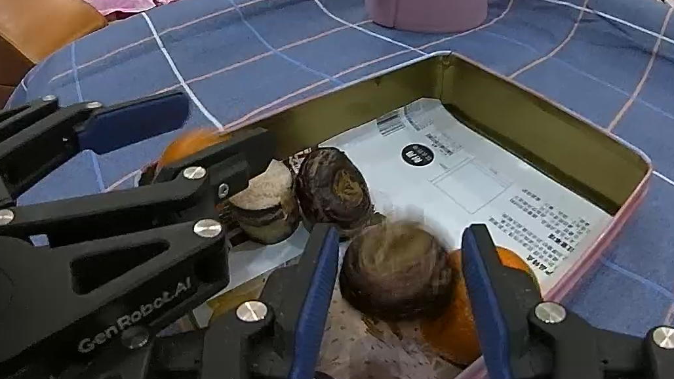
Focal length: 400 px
Does moving the paper liner to the image centre require decreasing its x-coordinate?
yes

If the camera swivels sideways, in which direction, left or right, does the paper liner get centred before it is lost?
right

Moving at the same steady speed straight from the camera, which could the gripper reach first, the paper liner or the dark purple fruit at (x=397, y=270)?
the dark purple fruit

In a depth visualization where nearer surfaces are drawn brighter, which would appear darker, the dark purple fruit at (x=397, y=270) or the paper liner?
the paper liner

